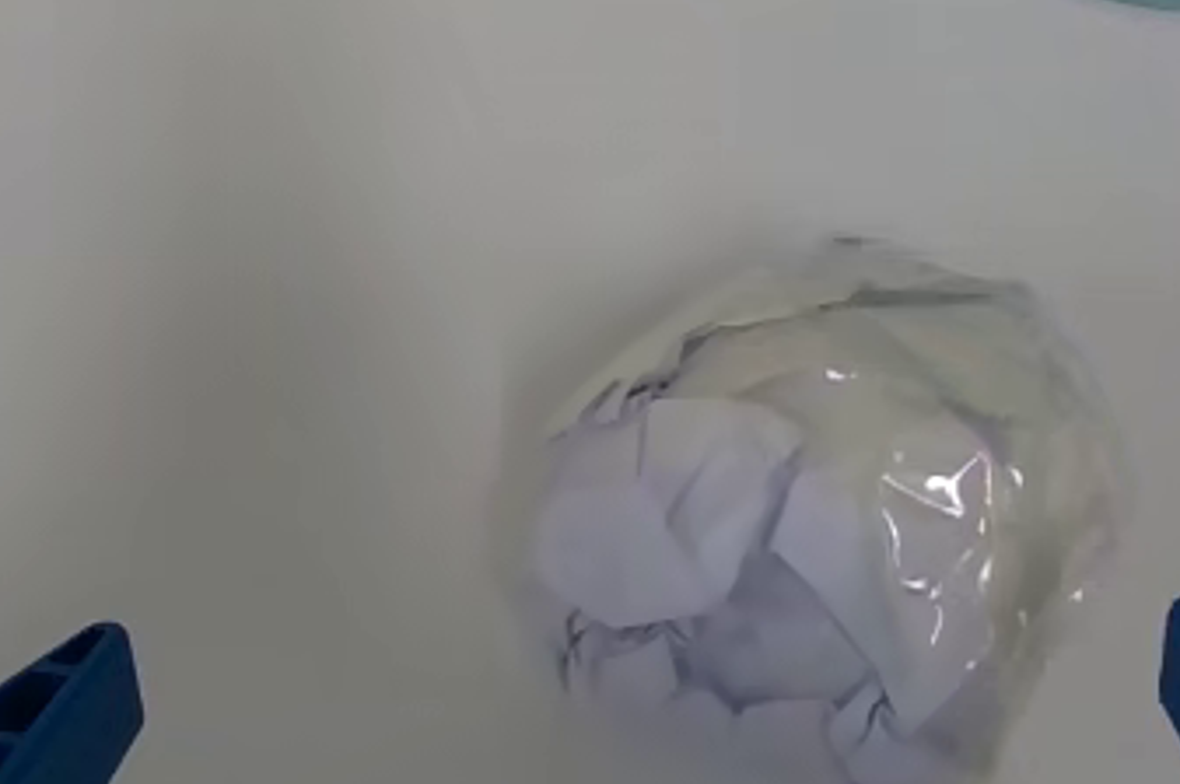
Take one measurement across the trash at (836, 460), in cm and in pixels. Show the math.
Physical size ≈ 7.1 cm
Edge pixels: (690, 753), (935, 265)
Size in pixels = √((935 - 690)² + (753 - 265)²) = 546 px
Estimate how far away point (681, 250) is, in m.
0.239
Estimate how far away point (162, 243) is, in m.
0.227
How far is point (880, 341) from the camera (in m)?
0.170
